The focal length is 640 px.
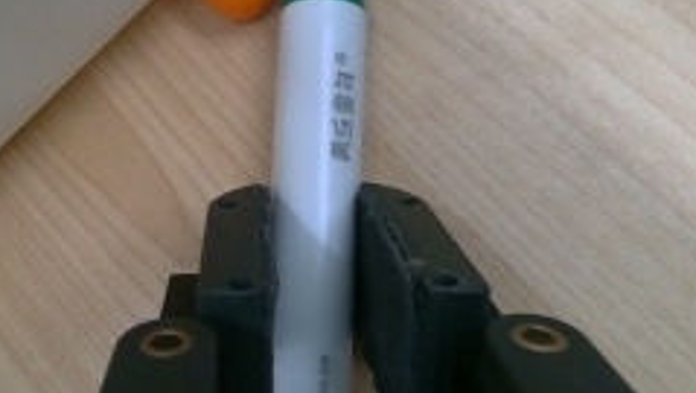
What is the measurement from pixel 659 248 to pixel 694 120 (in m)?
0.02

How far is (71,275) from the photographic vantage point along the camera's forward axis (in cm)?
11.1

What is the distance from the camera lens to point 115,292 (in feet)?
0.36

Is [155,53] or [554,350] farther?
[155,53]

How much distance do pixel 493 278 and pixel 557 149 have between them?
0.03 m

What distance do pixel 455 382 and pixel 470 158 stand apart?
5.0 centimetres

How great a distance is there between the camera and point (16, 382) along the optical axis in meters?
0.11

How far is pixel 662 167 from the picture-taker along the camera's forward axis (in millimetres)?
115

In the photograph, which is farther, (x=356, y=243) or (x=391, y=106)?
(x=391, y=106)

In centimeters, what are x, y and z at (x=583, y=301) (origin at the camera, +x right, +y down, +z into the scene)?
(3.8, 1.7, 11.1)

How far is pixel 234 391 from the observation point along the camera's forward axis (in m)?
0.07

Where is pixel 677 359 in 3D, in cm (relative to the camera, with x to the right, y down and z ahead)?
(5.2, 2.6, 11.0)

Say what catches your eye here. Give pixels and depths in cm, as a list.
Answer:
- white green-capped marker (313, 176): 8.7 cm

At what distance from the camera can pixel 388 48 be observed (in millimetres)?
119

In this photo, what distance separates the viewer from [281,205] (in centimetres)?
8.8

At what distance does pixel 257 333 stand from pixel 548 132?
7.0cm

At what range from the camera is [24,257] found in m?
0.11

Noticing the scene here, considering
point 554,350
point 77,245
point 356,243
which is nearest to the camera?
point 554,350
